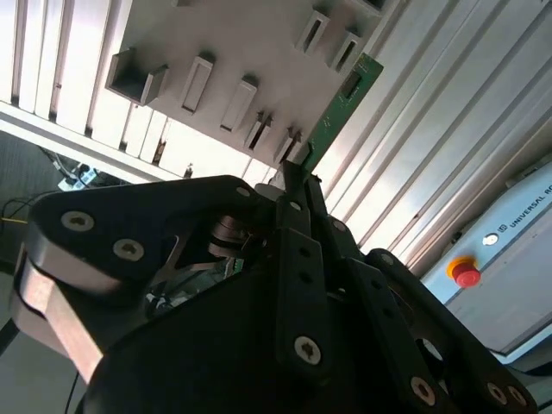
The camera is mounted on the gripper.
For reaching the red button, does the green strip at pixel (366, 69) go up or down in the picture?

Down

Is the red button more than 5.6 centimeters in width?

No

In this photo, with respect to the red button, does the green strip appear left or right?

Left

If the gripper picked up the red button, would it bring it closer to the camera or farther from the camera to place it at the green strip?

Closer

